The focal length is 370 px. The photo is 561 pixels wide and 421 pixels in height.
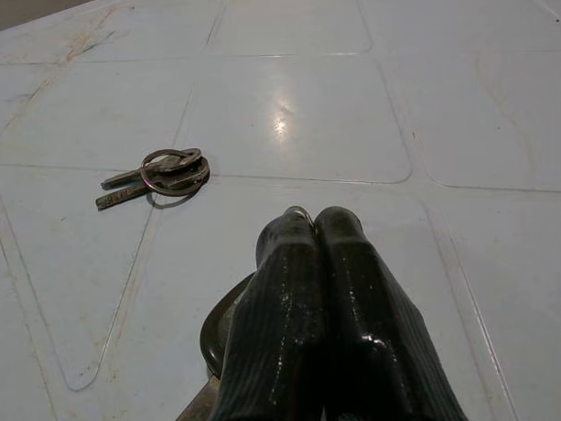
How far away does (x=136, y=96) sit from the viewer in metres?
0.227

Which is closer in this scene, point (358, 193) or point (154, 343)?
point (154, 343)

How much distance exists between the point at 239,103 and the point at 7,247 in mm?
128

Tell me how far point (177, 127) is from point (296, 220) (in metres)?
0.122

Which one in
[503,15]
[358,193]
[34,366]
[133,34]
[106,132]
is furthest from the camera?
[133,34]

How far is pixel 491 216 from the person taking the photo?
134mm

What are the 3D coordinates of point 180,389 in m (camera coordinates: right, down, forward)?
(-0.028, 0.050, 0.103)

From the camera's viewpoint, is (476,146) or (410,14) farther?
(410,14)

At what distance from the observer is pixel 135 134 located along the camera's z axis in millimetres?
197

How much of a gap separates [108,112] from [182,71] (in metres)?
0.056

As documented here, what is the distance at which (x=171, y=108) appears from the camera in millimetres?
211

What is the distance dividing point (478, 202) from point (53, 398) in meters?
0.153

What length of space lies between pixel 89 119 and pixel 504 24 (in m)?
0.267

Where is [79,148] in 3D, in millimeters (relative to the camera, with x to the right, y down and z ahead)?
(-105, -32, 194)

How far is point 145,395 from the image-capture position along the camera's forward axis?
0.339ft

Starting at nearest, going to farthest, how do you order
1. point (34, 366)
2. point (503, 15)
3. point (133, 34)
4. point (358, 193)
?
point (34, 366)
point (358, 193)
point (503, 15)
point (133, 34)

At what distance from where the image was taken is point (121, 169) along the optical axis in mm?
177

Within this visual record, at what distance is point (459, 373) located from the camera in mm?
99

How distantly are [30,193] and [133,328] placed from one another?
0.099 metres

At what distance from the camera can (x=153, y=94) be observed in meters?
0.226

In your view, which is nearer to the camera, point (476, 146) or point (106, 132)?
point (476, 146)

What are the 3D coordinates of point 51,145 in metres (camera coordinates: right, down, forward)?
(-0.123, -0.035, 0.200)

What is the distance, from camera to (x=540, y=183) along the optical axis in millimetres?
143
